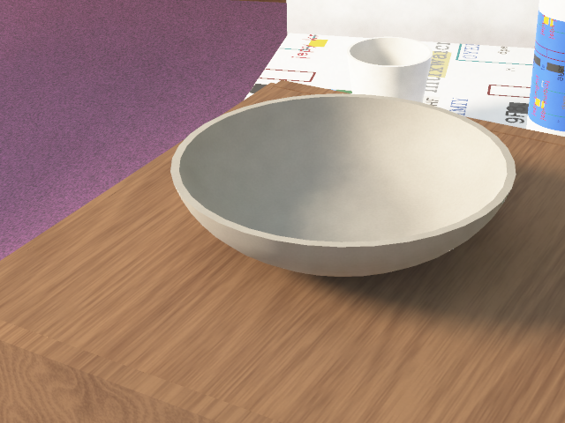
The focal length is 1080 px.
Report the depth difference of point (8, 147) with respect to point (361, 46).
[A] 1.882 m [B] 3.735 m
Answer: [A] 1.882 m
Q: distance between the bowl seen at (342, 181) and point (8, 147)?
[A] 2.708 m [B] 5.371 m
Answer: [A] 2.708 m
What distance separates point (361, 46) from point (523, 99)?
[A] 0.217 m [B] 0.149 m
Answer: [A] 0.217 m
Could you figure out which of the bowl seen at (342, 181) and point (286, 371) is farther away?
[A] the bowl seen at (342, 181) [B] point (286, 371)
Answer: [A] the bowl seen at (342, 181)
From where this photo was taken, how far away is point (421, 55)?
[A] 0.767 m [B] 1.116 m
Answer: [B] 1.116 m
